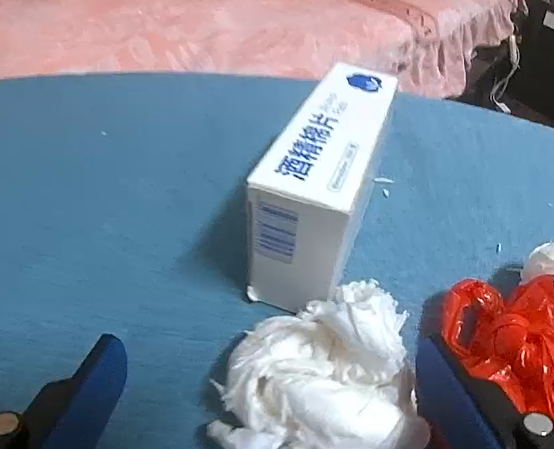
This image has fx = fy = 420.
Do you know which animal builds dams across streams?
The beaver.
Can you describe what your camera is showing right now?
A white box with blue Chinese lettering stands on a blue surface near crumpled white and red bundles, with frilly pink fabric in the background.
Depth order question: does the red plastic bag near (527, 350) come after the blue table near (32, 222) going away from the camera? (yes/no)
No
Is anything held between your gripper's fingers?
No, nothing is gripped.
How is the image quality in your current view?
It's evenly lit but a little soft and low in detail.
